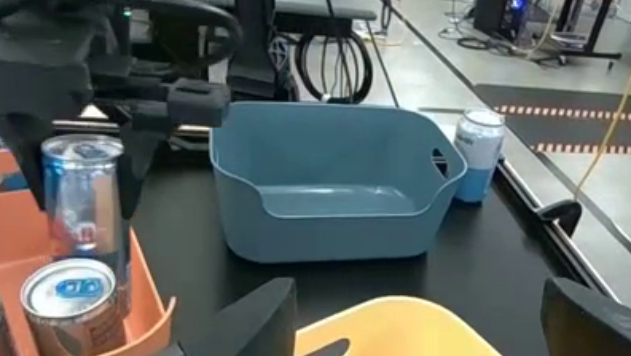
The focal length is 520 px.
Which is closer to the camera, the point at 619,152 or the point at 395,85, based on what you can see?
the point at 619,152

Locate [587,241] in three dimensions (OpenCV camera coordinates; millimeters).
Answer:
(1185, 276, 2130)

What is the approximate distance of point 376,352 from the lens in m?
0.378

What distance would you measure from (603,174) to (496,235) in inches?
95.40

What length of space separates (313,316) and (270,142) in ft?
0.821

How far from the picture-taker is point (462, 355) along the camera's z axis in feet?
1.164

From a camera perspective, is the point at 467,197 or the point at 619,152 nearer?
the point at 467,197

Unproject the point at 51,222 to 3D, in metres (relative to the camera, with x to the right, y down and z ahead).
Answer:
(-0.178, 0.031, 0.369)

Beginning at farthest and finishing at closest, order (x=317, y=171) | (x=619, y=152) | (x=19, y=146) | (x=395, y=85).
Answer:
(x=395, y=85) > (x=619, y=152) > (x=317, y=171) > (x=19, y=146)

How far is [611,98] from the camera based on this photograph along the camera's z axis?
3.777 meters

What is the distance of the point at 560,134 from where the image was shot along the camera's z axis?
307.2 cm

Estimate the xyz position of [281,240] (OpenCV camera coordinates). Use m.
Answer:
(-0.034, 0.066, 0.551)

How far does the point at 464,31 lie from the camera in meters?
4.760

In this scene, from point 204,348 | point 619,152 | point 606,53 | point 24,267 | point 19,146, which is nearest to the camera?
point 204,348

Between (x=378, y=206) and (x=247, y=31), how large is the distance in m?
0.277

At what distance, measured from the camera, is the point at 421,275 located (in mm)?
581

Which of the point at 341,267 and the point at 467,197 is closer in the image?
the point at 341,267

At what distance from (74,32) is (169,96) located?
6.0 cm

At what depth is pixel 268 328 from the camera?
0.278 ft

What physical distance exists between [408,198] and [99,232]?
1.416ft

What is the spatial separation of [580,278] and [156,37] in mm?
844

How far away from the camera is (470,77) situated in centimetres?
381.2

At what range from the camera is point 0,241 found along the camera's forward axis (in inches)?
19.49
